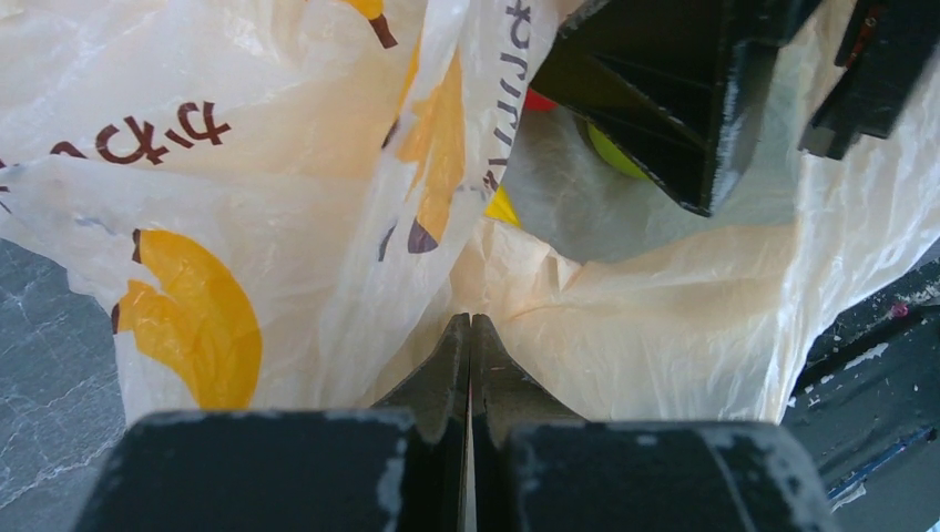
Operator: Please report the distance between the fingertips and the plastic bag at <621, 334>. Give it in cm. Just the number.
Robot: 5.6
